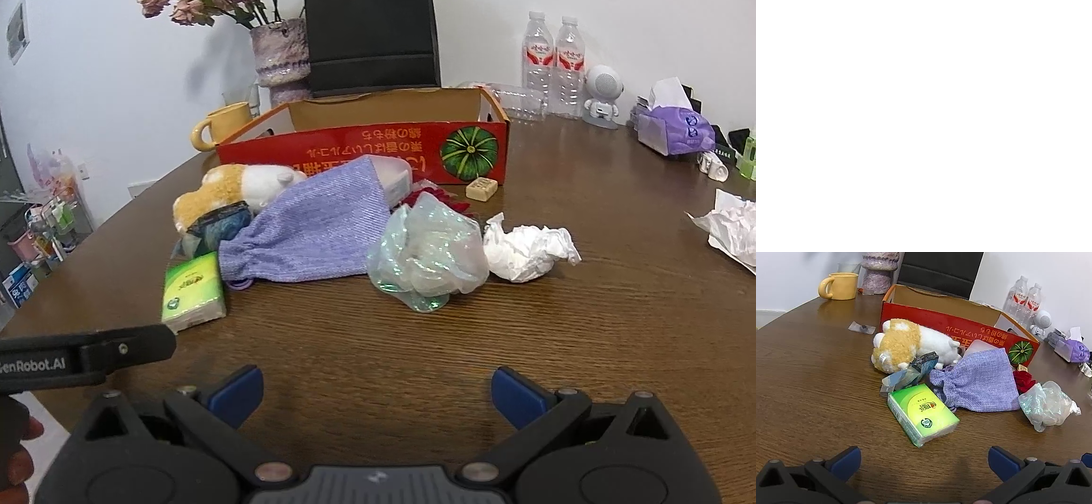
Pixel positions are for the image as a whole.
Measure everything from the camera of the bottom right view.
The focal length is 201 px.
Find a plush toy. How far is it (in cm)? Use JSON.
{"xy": [910, 345], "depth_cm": 25.6}
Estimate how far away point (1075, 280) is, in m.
0.588
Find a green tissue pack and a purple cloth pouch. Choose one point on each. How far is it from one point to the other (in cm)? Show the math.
Green tissue pack: at (924, 414), depth: about 19.8 cm
Purple cloth pouch: at (977, 382), depth: about 26.9 cm
Difference in the image plane: about 8.2 cm
Depth difference = 26.9 - 19.8 = 7.1 cm
Straight-line distance = sqrt(difference in the image plane^2 + depth difference^2) = sqrt(8.2^2 + 7.1^2) = 10.8 cm
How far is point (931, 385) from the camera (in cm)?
24.8
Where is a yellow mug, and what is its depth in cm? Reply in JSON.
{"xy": [841, 286], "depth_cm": 48.4}
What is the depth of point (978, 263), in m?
0.539
